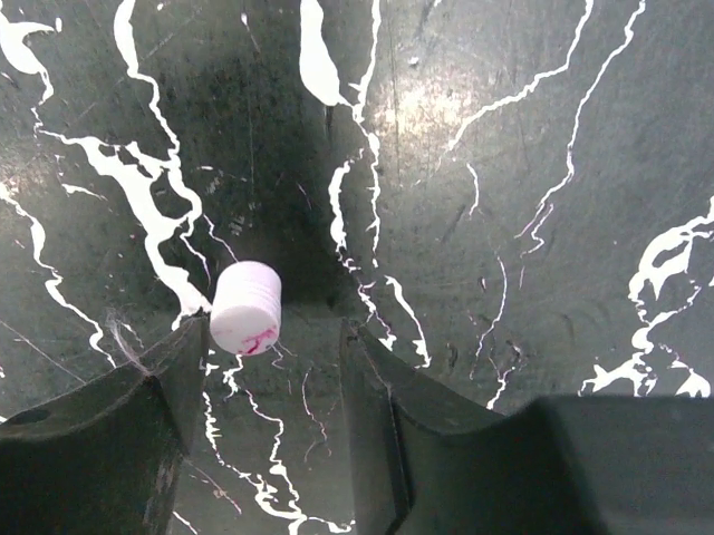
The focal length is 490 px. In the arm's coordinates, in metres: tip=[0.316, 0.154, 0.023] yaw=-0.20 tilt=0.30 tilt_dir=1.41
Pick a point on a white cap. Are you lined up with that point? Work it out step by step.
White cap: pixel (248, 309)
Where the gripper would land: (271, 329)
Gap right in the image ≈ -0.006 m
Gap up in the image ≈ 0.015 m
Image right, in the arm's axes = (cos(yaw), sin(yaw)) = (cos(-0.20), sin(-0.20)) = (0.980, -0.199)
Image up, in the arm's axes = (-sin(yaw), cos(yaw)) = (0.199, 0.980)
Move = gap right · image right + gap up · image up = -0.006 · (0.980, -0.199) + 0.015 · (0.199, 0.980) = (-0.003, 0.016) m
Target = tip + move = (0.316, 0.154) + (-0.003, 0.016) = (0.313, 0.170) m
Distance to move = √((-0.003)² + 0.016²) = 0.016 m
Lined up (within 0.02 m)? 0.016 < 0.02, so yes
